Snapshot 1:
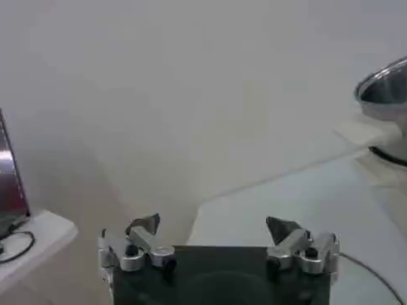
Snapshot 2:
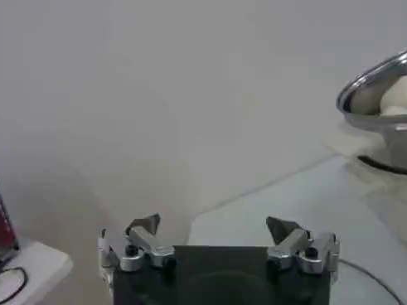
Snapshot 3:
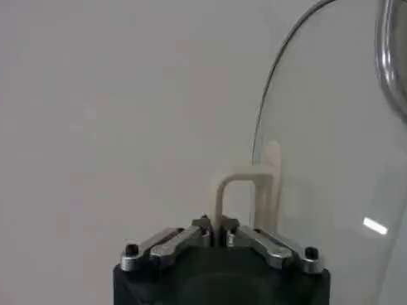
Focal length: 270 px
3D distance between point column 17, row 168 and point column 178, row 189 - 13 in
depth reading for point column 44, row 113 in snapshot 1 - 32 in
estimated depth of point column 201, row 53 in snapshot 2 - 26 in
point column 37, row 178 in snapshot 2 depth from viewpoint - 32 in
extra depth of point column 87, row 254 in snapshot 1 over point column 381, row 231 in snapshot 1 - 21 in
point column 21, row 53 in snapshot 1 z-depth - 30 in
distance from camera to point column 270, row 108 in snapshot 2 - 27 in
